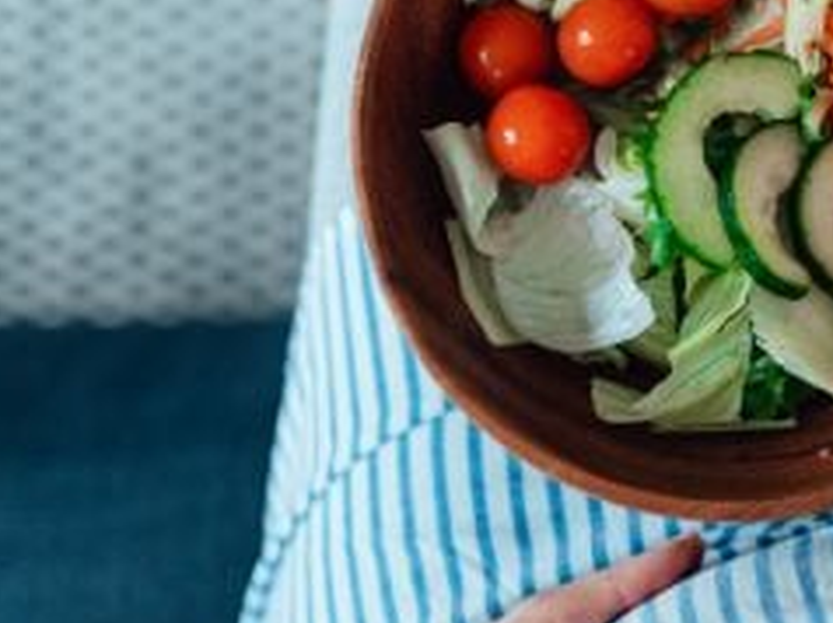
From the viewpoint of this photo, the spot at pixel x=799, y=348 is 910 millimetres away.
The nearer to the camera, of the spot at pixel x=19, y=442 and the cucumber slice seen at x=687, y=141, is the cucumber slice seen at x=687, y=141.
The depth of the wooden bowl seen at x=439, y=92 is 939 millimetres.
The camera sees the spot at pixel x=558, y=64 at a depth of 947 millimetres.
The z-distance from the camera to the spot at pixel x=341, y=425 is 1019 millimetres.
